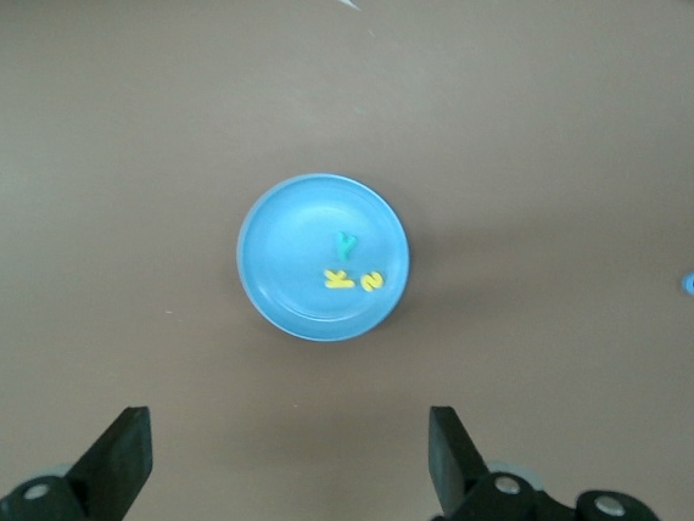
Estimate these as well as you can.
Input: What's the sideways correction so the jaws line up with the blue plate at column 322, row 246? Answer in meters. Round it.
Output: Right 0.01 meters
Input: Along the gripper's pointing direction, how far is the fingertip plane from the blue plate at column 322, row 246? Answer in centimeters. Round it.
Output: Approx. 40 centimeters
